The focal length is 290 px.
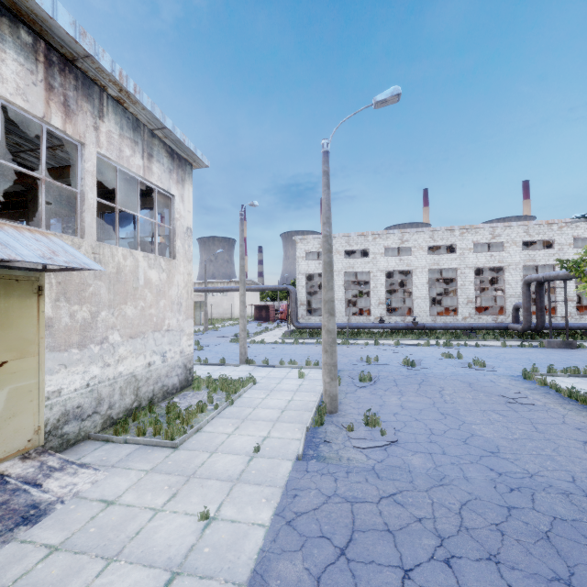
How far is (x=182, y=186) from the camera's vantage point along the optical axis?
12.6 metres

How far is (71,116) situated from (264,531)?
10.3 meters

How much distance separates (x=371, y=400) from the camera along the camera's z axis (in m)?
10.6

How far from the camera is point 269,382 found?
13.1 metres

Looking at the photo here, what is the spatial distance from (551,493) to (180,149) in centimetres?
1503

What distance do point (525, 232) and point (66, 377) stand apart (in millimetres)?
38083

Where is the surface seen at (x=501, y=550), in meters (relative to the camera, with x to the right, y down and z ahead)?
(2.97, 3.68, 4.20)

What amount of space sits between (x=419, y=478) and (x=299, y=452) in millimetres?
2544

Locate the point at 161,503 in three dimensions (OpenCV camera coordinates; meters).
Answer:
(-2.39, 3.80, 5.32)

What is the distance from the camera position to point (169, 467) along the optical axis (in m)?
6.48

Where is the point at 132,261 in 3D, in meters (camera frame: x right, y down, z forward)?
(-5.28, -1.04, 9.62)

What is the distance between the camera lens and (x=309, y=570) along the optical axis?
393cm

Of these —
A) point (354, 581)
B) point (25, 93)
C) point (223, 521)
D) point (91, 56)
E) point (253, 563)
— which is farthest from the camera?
point (91, 56)

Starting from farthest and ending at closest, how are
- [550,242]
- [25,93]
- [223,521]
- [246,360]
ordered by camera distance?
1. [550,242]
2. [246,360]
3. [25,93]
4. [223,521]

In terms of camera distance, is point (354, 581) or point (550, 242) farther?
point (550, 242)

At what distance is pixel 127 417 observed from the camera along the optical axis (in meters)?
8.68

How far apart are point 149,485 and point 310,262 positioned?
1187 inches

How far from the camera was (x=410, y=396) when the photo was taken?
430 inches

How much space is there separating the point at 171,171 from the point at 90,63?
13.7 ft

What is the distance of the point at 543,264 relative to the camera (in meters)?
29.7

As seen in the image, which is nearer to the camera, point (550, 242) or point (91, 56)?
point (91, 56)

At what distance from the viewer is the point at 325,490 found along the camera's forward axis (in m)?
5.61

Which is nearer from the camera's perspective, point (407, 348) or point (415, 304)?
point (407, 348)
